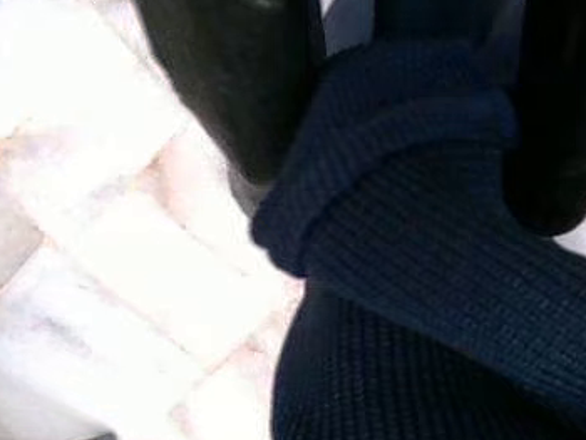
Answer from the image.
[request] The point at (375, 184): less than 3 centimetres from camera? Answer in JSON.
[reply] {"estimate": false}
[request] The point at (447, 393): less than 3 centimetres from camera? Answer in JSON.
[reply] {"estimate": false}
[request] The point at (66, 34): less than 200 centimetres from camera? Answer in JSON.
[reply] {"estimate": true}
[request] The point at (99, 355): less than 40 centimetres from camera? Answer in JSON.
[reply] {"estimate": false}
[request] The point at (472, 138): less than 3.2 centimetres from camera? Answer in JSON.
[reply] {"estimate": false}
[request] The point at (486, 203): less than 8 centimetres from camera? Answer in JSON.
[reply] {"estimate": true}
